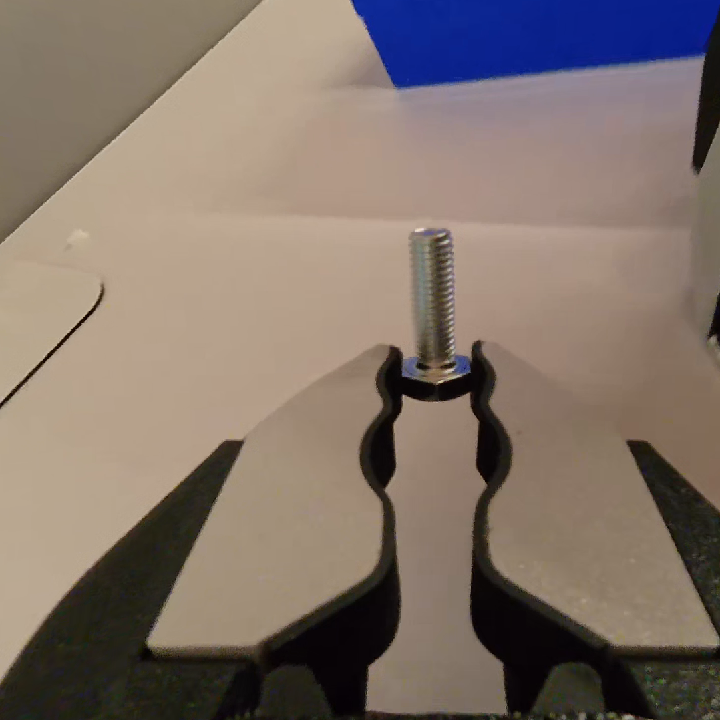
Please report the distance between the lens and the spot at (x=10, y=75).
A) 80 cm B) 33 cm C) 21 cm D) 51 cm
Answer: D) 51 cm
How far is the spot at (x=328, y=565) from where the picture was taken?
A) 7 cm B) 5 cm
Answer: A) 7 cm
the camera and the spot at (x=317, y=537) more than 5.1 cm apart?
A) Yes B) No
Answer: A) Yes
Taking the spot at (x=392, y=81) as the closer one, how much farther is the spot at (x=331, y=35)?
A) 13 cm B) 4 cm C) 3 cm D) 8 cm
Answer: A) 13 cm
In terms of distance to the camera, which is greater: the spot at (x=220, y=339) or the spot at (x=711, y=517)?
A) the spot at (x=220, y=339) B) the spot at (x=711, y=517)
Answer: A) the spot at (x=220, y=339)
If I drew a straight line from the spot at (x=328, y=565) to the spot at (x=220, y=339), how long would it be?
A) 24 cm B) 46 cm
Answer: A) 24 cm
